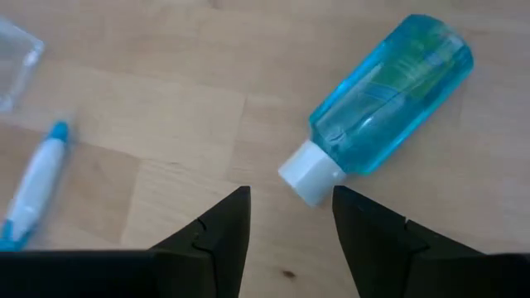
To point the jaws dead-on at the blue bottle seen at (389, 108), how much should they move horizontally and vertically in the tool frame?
4.0 centimetres right / 3.4 centimetres up.
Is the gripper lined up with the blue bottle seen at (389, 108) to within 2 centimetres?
No.
